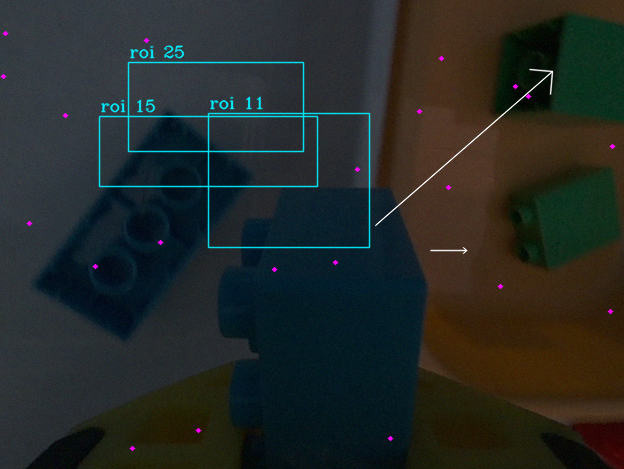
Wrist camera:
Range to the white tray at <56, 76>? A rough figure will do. About 14 cm
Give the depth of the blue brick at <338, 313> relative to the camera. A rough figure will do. About 5 cm
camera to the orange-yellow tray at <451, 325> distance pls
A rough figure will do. About 17 cm
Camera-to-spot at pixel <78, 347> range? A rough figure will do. About 15 cm
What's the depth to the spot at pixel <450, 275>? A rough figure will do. About 18 cm
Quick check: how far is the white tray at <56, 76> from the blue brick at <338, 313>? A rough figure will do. About 13 cm
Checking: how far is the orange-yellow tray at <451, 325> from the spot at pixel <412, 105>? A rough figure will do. About 10 cm
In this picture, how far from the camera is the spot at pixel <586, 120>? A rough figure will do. About 16 cm
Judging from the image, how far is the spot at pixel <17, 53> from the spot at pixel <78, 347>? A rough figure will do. About 10 cm
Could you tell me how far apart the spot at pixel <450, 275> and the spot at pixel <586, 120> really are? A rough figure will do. About 8 cm
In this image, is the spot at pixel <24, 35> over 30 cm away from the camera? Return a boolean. False
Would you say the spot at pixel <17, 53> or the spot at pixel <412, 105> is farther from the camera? The spot at pixel <17, 53>
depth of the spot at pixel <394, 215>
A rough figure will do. About 7 cm
